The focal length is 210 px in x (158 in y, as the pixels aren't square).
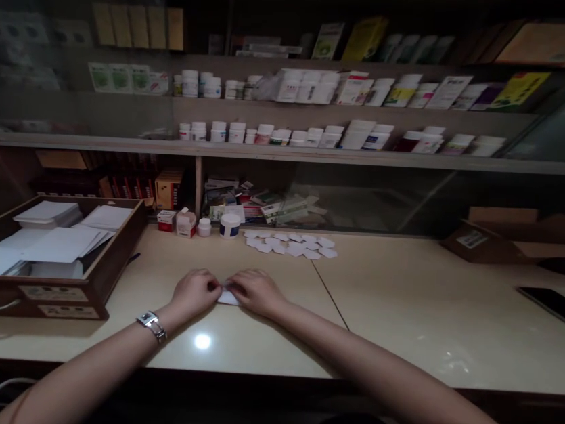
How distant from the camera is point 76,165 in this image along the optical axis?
46.9 centimetres

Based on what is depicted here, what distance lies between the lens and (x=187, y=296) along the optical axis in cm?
35.0

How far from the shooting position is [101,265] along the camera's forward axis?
0.957 ft

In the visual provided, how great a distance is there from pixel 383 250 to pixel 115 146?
78.3 centimetres

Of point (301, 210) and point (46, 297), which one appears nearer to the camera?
point (46, 297)

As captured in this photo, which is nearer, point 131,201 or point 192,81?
point 192,81

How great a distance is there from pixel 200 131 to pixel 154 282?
46.0 cm

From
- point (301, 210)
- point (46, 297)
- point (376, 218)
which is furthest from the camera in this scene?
point (376, 218)

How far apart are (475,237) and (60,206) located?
43.14 inches

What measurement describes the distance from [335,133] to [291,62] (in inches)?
9.97

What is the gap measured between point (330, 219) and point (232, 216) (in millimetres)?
340

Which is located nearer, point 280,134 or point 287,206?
point 280,134

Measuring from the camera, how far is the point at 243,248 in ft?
1.87

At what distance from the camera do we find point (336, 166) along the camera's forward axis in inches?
40.55

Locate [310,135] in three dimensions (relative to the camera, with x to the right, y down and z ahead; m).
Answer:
(0.058, -0.237, 0.541)

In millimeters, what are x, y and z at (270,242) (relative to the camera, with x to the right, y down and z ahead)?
(-37, 111, 618)

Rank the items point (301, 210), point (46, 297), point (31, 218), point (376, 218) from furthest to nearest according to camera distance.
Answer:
point (376, 218)
point (301, 210)
point (31, 218)
point (46, 297)

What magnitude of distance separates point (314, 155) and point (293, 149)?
5.2cm

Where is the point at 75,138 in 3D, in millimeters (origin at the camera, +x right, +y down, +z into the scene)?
(-448, -221, 356)

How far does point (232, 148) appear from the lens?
0.48 metres

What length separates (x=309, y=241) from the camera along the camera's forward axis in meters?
0.67

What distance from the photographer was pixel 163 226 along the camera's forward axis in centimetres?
53.9

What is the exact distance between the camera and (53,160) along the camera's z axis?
442 mm
